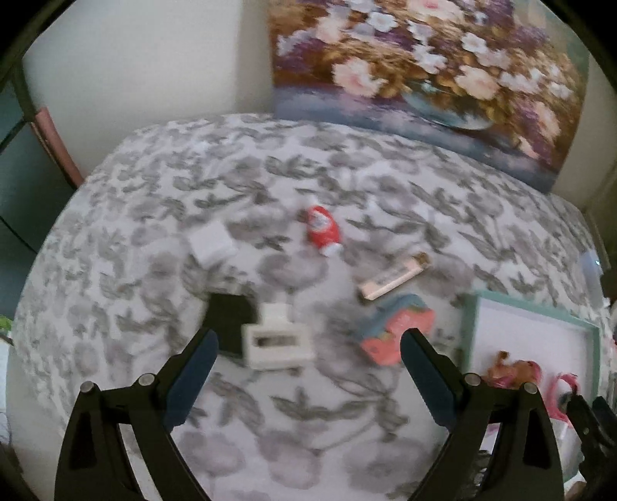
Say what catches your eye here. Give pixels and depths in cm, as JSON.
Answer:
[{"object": "teal-rimmed box", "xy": [468, 328], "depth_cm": 17.9}, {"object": "blocky white charger", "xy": [275, 341], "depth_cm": 17.1}, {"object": "coral case", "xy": [393, 332], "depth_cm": 18.1}, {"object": "floral bed", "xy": [154, 216], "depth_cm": 28.8}]

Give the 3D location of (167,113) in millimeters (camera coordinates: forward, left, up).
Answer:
(473, 389, 421)

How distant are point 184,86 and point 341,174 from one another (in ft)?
1.609

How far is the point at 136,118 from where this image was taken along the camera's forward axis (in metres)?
0.489

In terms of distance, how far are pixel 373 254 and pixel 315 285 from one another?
69 mm

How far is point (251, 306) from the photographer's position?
19.2cm

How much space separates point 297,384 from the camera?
0.601 feet

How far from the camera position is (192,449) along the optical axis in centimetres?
14.9

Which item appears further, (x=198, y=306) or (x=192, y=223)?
(x=192, y=223)

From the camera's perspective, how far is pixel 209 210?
0.284m

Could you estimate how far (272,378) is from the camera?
18.6 cm

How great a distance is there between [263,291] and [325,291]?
5.9cm

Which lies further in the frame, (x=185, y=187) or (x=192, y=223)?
(x=185, y=187)

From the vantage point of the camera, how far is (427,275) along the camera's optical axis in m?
0.223

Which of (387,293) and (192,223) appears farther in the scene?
(192,223)

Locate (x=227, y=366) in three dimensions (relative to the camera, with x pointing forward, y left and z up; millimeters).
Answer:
(192, 72, -92)

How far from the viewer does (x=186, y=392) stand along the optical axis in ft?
0.240

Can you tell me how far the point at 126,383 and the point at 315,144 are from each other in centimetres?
41.5
